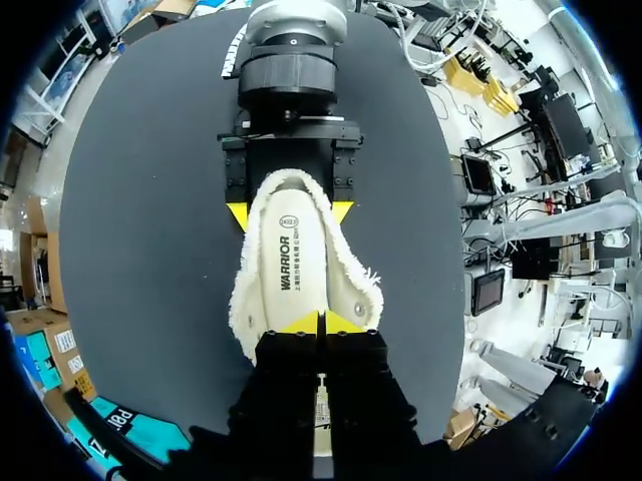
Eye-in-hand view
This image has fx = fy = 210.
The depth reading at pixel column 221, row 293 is 20 cm.
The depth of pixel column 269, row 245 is 19 cm.
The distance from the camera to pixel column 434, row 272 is 25 cm.
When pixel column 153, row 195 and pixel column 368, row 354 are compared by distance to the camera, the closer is pixel column 368, row 354.
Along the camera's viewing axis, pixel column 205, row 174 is 21 cm out.
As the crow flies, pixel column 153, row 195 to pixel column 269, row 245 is 16 cm.
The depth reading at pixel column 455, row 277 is 26 cm.
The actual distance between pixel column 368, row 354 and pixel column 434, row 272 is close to 23 cm.
